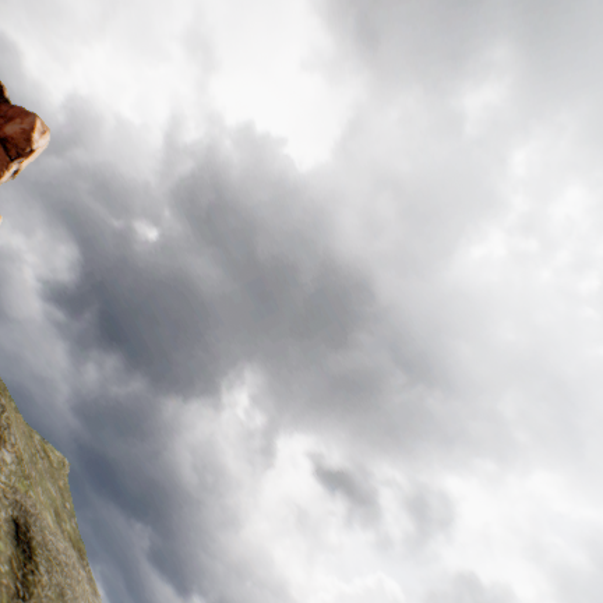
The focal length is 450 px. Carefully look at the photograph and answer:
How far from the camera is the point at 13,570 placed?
94.8 feet

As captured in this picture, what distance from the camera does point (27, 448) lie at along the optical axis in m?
46.4

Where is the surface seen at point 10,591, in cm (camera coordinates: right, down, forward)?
(-1806, 1788, 2724)

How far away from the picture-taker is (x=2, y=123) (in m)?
20.8

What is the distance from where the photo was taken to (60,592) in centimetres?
3197

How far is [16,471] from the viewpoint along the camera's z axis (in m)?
38.4

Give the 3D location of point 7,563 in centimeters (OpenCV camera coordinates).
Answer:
(-1922, 1703, 2873)

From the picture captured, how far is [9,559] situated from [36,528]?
20.3 feet

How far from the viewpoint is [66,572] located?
3437cm

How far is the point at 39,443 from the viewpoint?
2386 inches

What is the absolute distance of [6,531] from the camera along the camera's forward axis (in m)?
30.7

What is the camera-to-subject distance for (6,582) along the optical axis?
2737 centimetres

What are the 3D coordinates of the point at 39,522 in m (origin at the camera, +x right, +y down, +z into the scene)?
(-21.51, 18.08, 36.12)
